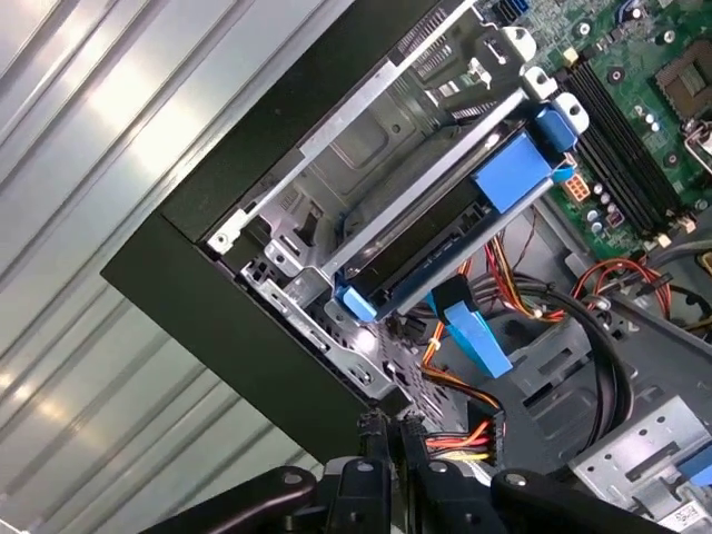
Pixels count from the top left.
**Question:** Looking at this photo, what's the depth of the motherboard at (623, 67)?
**Answer:** Approx. 306 millimeters

**Question:** Looking at this photo, what's the depth of the drive cage at (335, 167)?
**Answer:** Approx. 334 millimeters

**Question:** Looking at this photo, what's the depth of the disk at (436, 248)?
**Answer:** Approx. 194 millimeters

**Question:** Looking at this photo, what's the depth of pixel (275, 181)?
**Answer:** Approx. 169 millimeters

**Question:** Looking at this photo, what's the depth of pixel (1, 198)?
**Answer:** Approx. 334 millimeters

**Question:** Looking at this photo, what's the depth of pixel (320, 138)?
**Answer:** Approx. 164 millimeters

**Question:** Find the depth of pixel (507, 270).
**Answer:** Approx. 297 millimeters

